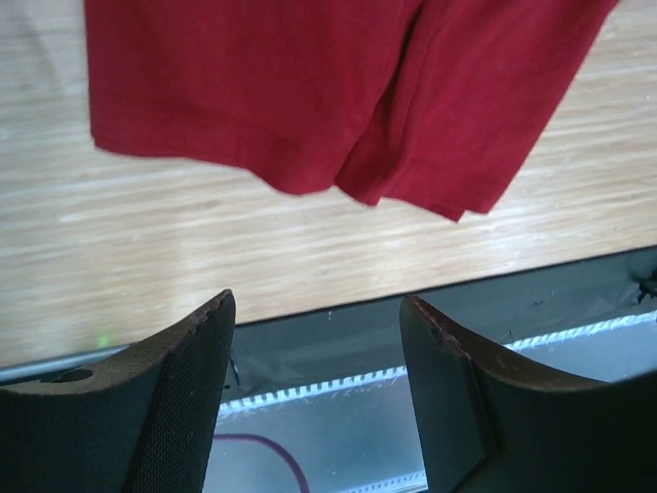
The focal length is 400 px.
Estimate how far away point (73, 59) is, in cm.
16.9
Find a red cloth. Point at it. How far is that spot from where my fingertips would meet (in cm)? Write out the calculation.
Where the fingertips would meet: pixel (320, 298), depth ≈ 14.9 cm
Red cloth: pixel (416, 102), depth ≈ 21.0 cm
Forward = object depth - fingertip depth = 21.0 - 14.9 = 6.1 cm
Right of the fingertips ≈ 4.9 cm
Down from the fingertips ≈ -9.5 cm
Total distance = sqrt(forward^2 + right^2 + down^2) = sqrt(6.1^2 + 4.9^2 + (-9.5)^2) = 12.3 cm
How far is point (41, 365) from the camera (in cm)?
29.1
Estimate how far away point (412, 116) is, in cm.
21.4
